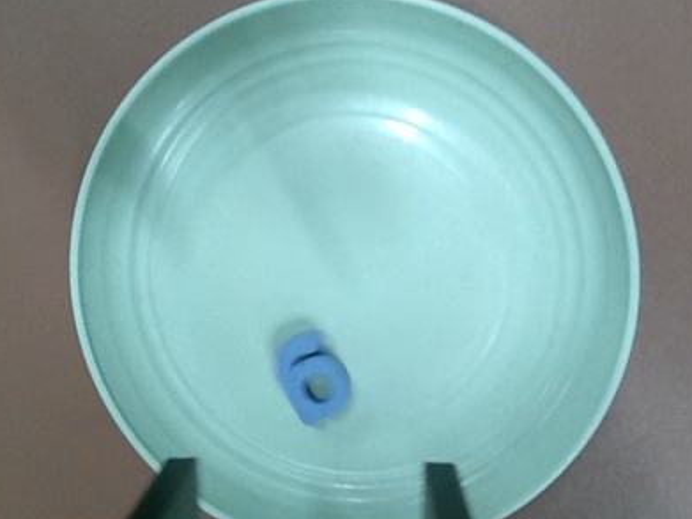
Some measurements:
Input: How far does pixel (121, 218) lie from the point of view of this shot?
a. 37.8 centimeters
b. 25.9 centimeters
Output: b. 25.9 centimeters
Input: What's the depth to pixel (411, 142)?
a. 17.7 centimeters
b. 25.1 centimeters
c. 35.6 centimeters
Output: b. 25.1 centimeters
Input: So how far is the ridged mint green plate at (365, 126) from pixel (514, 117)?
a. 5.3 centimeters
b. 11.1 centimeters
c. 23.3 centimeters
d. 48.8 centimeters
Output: a. 5.3 centimeters
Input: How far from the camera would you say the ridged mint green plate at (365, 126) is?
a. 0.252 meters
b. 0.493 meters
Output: a. 0.252 meters
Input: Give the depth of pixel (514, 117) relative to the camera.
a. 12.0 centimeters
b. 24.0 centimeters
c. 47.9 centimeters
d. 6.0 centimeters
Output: b. 24.0 centimeters
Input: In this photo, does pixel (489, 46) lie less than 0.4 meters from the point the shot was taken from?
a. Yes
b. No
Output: a. Yes
